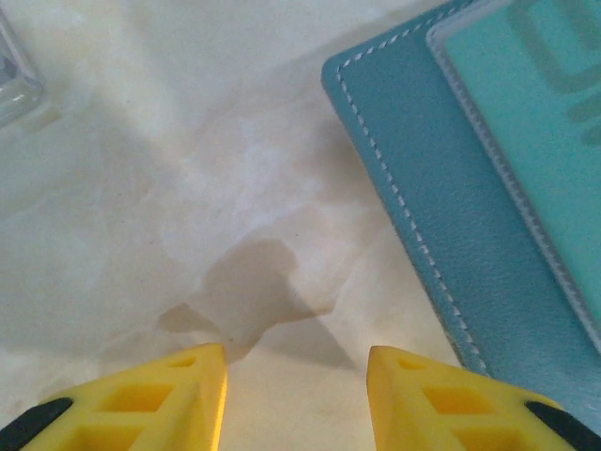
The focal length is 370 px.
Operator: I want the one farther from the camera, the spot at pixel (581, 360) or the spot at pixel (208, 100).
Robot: the spot at pixel (208, 100)
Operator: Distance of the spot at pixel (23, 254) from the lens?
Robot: ~10.1 centimetres
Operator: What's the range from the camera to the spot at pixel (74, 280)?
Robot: ~10.0 centimetres
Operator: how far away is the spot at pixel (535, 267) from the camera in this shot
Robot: ~8.0 centimetres
